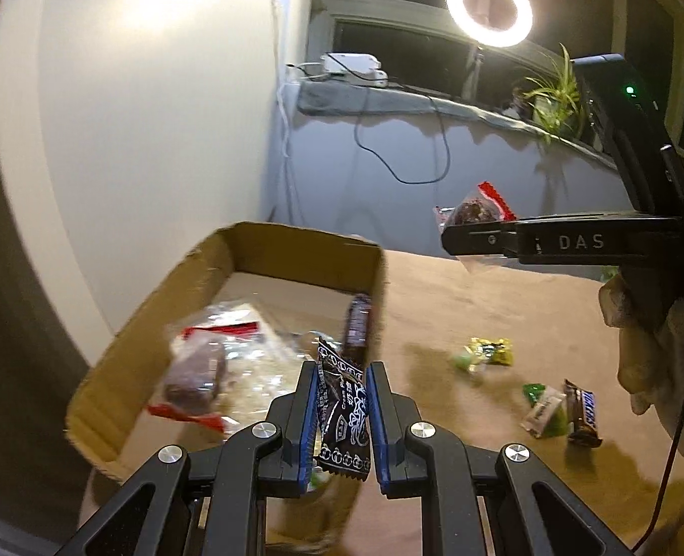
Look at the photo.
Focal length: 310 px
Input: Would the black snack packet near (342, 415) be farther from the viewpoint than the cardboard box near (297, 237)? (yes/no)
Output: No
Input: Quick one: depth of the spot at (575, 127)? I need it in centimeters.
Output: 57.9 cm or so.
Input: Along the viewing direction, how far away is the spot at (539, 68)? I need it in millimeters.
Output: The spot at (539, 68) sits about 1040 mm away.
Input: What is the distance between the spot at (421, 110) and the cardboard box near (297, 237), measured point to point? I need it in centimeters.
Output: 52.6 cm
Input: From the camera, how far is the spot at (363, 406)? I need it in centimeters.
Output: Its depth is about 10.3 cm.
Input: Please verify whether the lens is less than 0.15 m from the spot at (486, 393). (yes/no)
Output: No
